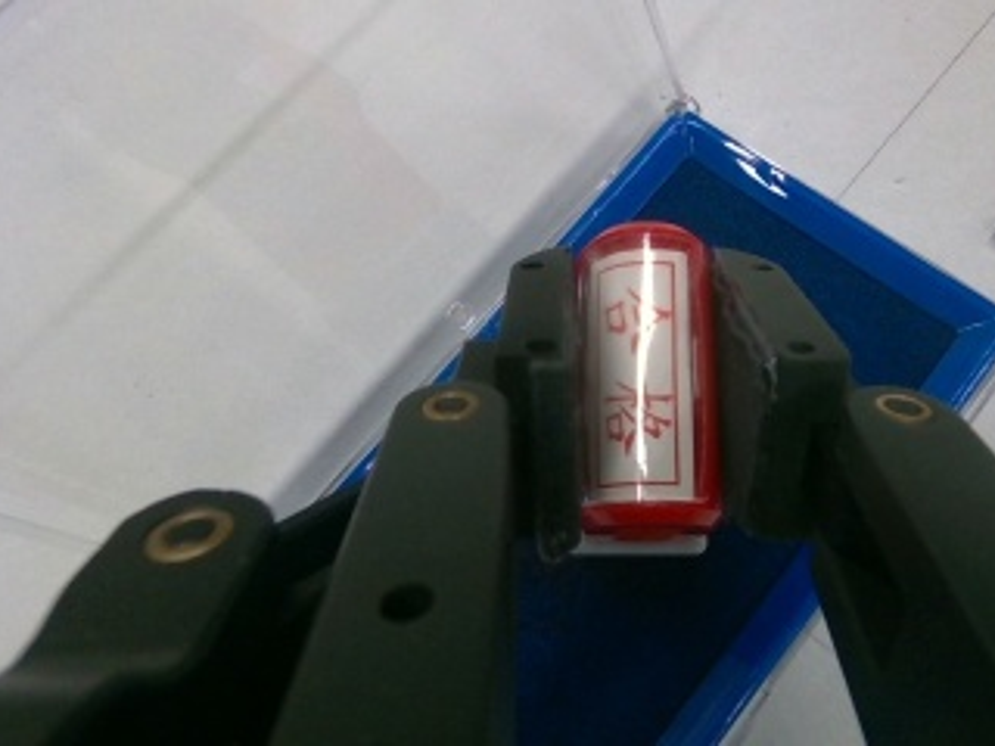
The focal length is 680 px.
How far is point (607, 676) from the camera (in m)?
0.118
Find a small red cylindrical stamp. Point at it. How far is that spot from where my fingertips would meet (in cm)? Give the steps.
Where the fingertips would meet: pixel (624, 343), depth ~ 10.8 cm
Small red cylindrical stamp: pixel (645, 262), depth ~ 10.6 cm
Ahead = object depth - fingertip depth = 10.6 - 10.8 = -0.2 cm
Right of the fingertips ~ 0.3 cm
Down from the fingertips ~ -1.3 cm
Straight-line distance = sqrt(ahead**2 + right**2 + down**2) = sqrt((-0.2)**2 + 0.3**2 + (-1.3)**2) = 1.3 cm
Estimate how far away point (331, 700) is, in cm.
4.6
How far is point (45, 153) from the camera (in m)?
0.181
